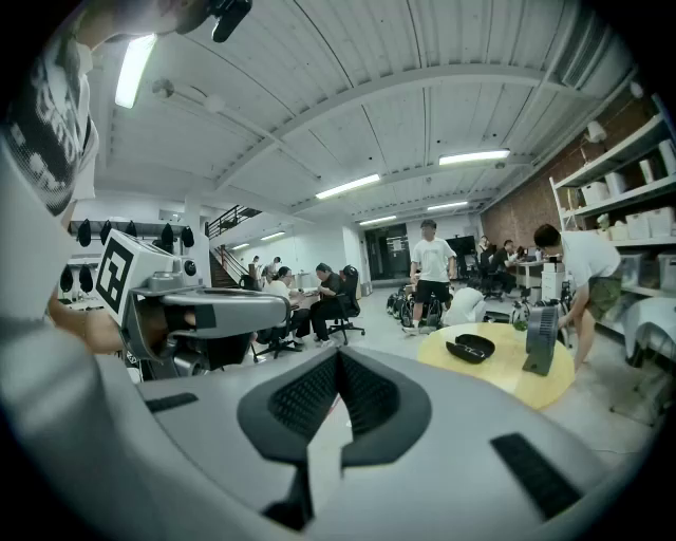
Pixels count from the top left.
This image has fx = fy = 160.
The camera sees the spot at pixel (279,308) at a depth of 13 cm.
The additional distance from the camera to the spot at pixel (308,242), beyond the spot at pixel (423,344), is 447 cm.
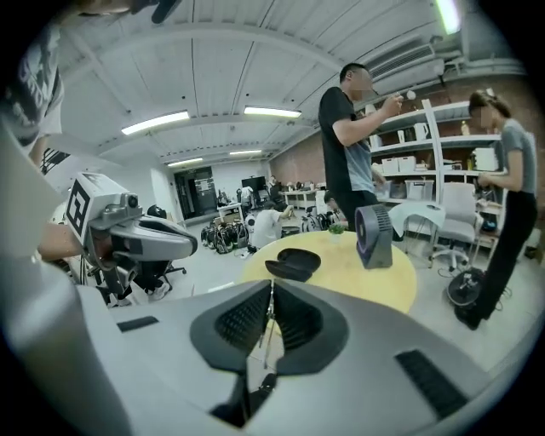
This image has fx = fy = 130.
The camera sees the spot at pixel (249,145) at a depth of 458 cm.
The additional distance from the camera to the spot at pixel (211,191), beyond the spot at pixel (267,136), is 74 cm.
